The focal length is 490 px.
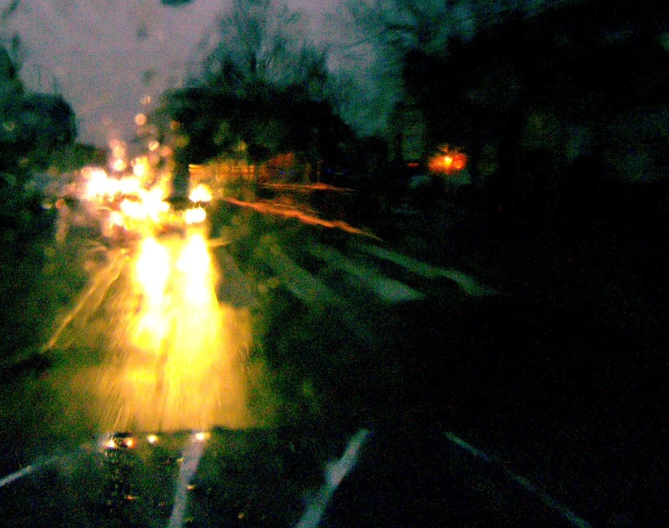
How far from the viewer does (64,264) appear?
28.1 feet

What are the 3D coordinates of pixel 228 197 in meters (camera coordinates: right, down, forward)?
(-6.20, -3.83, 28.89)

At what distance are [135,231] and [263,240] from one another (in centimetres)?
484

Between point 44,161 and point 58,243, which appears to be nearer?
point 58,243

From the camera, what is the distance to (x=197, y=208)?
615 inches

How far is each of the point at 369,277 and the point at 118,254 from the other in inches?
215

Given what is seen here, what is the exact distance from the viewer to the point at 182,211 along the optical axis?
581 inches

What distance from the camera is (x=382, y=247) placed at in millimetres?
10987

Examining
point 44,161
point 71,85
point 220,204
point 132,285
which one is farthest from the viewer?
point 44,161

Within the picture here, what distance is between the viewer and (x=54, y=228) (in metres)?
14.1

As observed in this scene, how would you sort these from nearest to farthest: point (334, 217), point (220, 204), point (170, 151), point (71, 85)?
point (71, 85) < point (334, 217) < point (220, 204) < point (170, 151)

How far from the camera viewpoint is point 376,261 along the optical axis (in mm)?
9355

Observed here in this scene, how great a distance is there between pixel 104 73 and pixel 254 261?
17.0 feet

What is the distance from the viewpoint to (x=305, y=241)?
11.9 meters

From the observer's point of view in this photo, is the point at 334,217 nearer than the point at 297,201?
Yes

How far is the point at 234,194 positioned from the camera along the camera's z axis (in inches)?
1084

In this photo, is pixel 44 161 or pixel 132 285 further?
pixel 44 161

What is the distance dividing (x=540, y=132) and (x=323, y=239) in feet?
90.2

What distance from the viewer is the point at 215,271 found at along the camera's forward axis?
8408mm

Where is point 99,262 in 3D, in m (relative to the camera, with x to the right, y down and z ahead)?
(-4.54, 0.07, 9.00)

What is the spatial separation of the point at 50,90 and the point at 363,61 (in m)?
45.3

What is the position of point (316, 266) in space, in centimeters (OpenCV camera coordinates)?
(-32, 6, 870)

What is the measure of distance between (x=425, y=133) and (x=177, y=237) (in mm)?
39375
